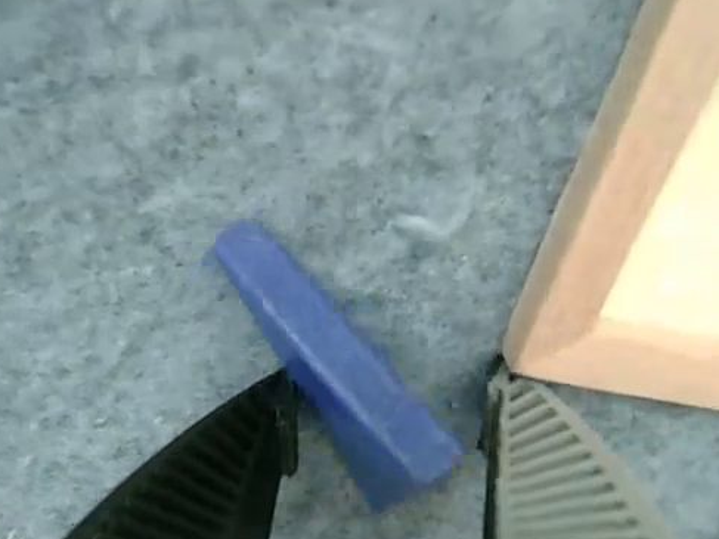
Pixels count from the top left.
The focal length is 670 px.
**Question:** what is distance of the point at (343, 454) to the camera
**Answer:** It's roughly 123 millimeters from the lens.

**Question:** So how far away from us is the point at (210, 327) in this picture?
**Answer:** Roughly 111 millimeters from the viewpoint.

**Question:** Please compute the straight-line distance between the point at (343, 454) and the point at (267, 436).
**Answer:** 20 millimeters

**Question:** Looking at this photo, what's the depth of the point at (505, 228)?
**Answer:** 106 millimeters from the camera.

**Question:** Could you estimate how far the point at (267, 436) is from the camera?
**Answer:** 109 millimeters.

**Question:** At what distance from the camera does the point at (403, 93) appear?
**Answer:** Close to 96 millimeters.

